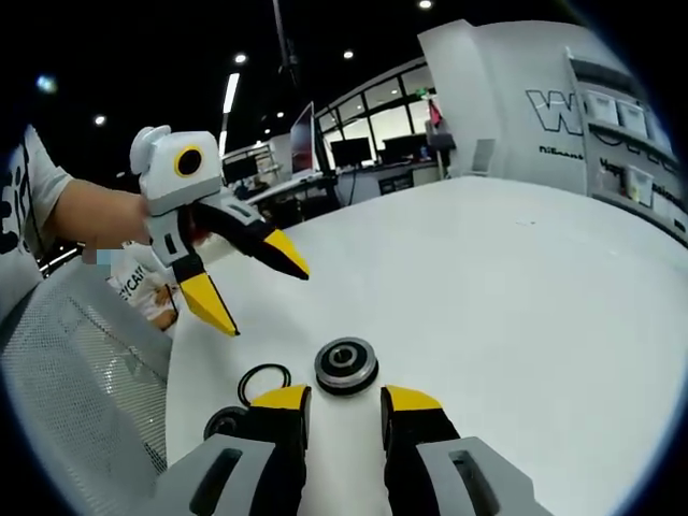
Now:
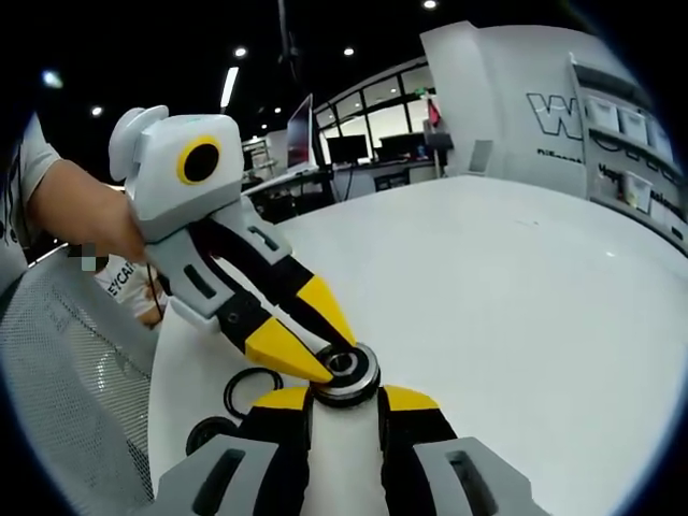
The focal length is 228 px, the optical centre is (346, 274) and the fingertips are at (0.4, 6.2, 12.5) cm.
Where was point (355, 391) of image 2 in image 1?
[354, 380]
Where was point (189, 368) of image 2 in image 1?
[206, 364]
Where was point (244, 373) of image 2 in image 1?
[256, 369]
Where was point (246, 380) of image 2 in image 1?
[258, 375]
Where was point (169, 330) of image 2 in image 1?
[184, 328]
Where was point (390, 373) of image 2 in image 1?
[393, 373]
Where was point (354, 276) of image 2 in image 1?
[357, 278]
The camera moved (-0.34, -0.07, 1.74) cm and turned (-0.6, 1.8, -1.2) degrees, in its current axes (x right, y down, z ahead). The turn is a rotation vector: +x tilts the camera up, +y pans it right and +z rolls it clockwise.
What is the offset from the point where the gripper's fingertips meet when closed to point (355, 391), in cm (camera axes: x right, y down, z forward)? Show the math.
In image 1: (354, 380)
Lens distortion: too large to triangulate
Estimated depth ≈ 10.8 cm
Right of the camera ≈ 0.5 cm
Down from the camera ≈ 6.1 cm
From the fingertips = (right, down, depth) − fingertips = (0.5, 6.1, 10.8) − (0.4, 6.2, 12.5) = (0.1, -0.1, -1.7) cm
Between the fingers? yes
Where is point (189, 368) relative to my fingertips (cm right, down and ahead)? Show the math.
In image 1: (206, 364)
Lens distortion: too large to triangulate
Estimated depth ≈ 15.4 cm
Right of the camera ≈ -13.8 cm
Down from the camera ≈ 8.3 cm
From the fingertips = (right, down, depth) − fingertips = (-13.8, 8.3, 15.4) − (0.4, 6.2, 12.5) = (-14.2, 2.1, 2.9) cm
Between the fingers? no
